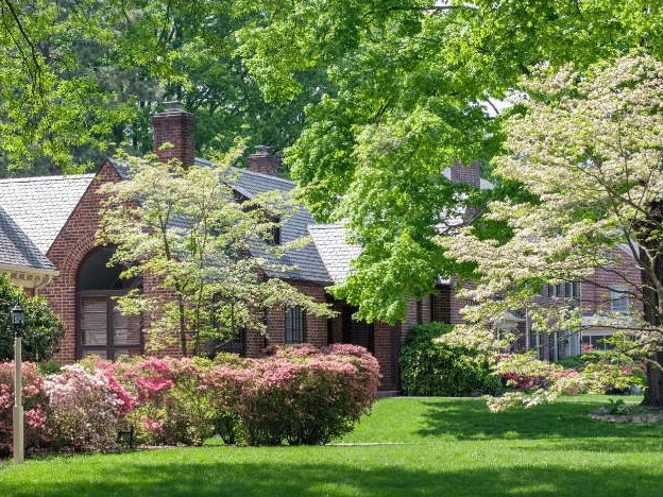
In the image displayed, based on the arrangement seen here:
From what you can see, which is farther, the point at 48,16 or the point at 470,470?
the point at 48,16

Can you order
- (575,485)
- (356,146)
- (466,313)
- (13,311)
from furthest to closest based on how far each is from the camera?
(356,146)
(466,313)
(13,311)
(575,485)

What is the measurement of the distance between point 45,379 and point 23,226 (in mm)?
14919

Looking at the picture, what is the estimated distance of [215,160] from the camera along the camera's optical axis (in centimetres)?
2613

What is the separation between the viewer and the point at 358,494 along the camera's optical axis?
36.1ft

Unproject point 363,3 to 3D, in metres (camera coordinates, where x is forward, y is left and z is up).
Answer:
(25.33, -0.73, 5.51)

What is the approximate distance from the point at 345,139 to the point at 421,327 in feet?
34.2

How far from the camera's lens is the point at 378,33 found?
2618 cm

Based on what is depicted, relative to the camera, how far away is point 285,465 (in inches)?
537

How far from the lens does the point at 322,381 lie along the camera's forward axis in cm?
1839

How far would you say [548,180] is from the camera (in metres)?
16.2

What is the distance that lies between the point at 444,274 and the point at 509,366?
719 cm

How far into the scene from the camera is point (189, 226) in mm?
24418

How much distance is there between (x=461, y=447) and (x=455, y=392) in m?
16.5

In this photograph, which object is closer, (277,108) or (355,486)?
(355,486)

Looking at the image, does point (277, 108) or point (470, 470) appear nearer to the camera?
point (470, 470)

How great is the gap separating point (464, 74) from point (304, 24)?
4.01 meters

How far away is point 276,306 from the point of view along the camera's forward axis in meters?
30.0

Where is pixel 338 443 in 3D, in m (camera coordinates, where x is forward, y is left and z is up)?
(19.70, -0.12, -3.43)

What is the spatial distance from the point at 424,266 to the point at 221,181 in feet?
22.8

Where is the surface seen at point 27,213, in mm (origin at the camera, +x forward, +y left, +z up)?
(31926, 8645, 980)

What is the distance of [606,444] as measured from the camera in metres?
18.1

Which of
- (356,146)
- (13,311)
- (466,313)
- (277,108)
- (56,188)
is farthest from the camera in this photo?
(277,108)
